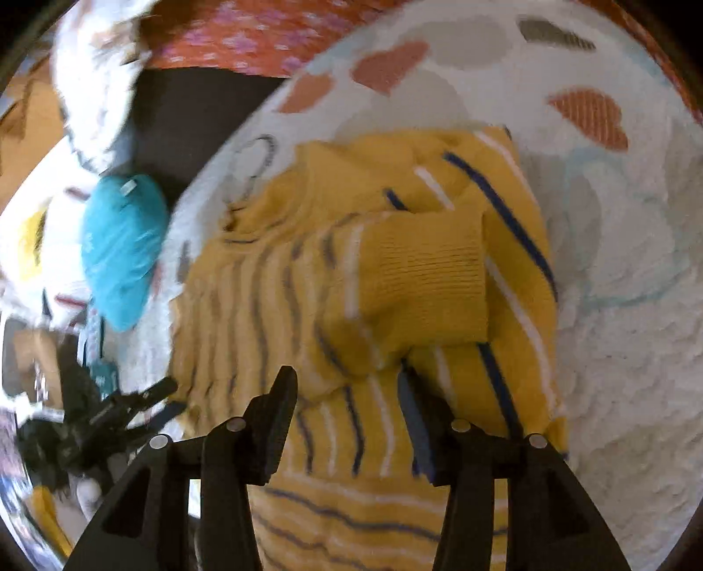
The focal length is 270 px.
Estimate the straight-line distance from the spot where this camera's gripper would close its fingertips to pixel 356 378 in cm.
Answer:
1.1

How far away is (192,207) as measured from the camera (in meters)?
0.40

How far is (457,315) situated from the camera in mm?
102

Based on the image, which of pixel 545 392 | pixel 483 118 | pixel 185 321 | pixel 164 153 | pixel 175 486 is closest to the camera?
pixel 175 486

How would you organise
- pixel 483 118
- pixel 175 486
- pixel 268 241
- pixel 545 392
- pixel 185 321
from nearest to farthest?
pixel 175 486, pixel 545 392, pixel 483 118, pixel 268 241, pixel 185 321

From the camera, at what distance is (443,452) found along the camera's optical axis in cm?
7.0

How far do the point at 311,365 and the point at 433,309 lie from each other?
70 mm

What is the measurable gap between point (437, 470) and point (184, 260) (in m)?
0.44

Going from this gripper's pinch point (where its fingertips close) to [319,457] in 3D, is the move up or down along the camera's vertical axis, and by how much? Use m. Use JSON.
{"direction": "down", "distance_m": 0.060}

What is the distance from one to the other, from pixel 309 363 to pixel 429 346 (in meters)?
0.06

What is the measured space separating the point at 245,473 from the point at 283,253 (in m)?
0.14

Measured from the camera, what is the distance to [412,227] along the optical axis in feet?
0.35

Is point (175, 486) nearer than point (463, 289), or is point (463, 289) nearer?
point (175, 486)

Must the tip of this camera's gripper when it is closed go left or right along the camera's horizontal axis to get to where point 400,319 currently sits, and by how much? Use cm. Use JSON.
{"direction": "right", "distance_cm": 2.2}

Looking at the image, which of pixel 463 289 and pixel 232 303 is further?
pixel 232 303

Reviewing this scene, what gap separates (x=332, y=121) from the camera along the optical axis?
21.0 centimetres

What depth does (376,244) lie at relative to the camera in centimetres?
11.4

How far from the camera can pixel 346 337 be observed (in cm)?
12.5

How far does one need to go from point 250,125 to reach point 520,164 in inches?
14.82

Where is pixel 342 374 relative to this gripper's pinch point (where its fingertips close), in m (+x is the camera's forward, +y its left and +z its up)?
(0.007, 0.003, 0.000)

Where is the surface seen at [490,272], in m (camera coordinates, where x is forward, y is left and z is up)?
(0.106, -0.062, 0.013)

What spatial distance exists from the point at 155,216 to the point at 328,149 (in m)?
0.46

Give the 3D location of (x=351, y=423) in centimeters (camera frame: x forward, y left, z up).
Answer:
(14.1, -0.2, -6.7)

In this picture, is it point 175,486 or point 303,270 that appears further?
point 303,270

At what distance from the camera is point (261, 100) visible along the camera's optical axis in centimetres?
32.5

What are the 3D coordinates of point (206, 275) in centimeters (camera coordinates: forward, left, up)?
(25.7, 14.7, 2.9)

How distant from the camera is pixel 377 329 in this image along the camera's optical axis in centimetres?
12.0
